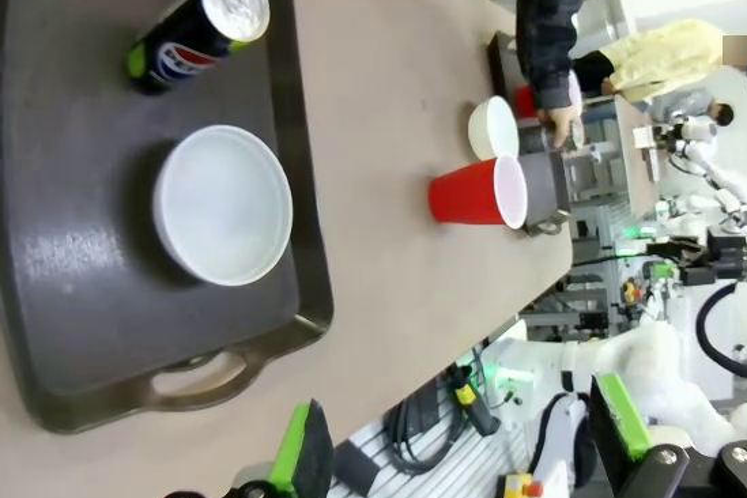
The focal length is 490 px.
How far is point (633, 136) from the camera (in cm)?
243.0
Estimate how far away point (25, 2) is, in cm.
23.7
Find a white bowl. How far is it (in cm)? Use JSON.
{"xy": [222, 192], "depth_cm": 37.3}
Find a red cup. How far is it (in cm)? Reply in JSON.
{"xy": [485, 192], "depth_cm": 62.0}
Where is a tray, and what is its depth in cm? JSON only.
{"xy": [104, 314], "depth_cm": 29.2}
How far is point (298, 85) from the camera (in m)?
0.447
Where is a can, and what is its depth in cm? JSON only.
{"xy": [222, 15], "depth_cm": 26.9}
